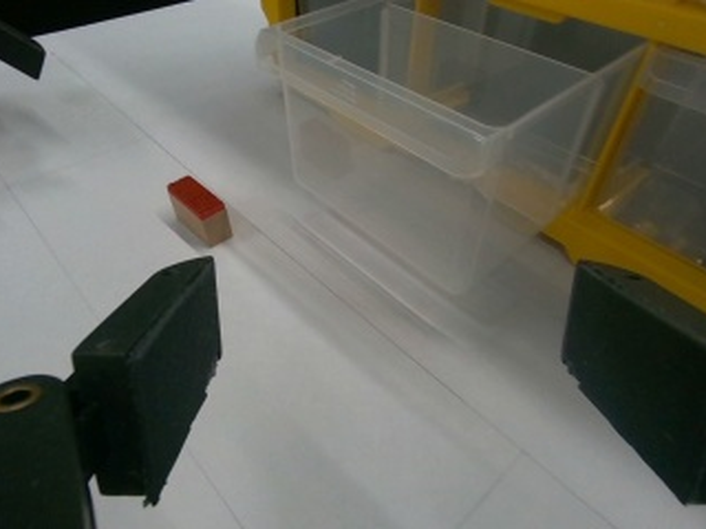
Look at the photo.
- Depth-wise, which is further back, the block seen at <199, 210> or the spot at pixel <433, 265>?
- The block seen at <199, 210>.
- Distance of the spot at pixel <268, 285> from camera < 300 mm? (yes/no)
- Yes.
- What's the length of the vector from the spot at pixel <29, 415> to the spot at pixel <376, 162>?
- 156 mm.
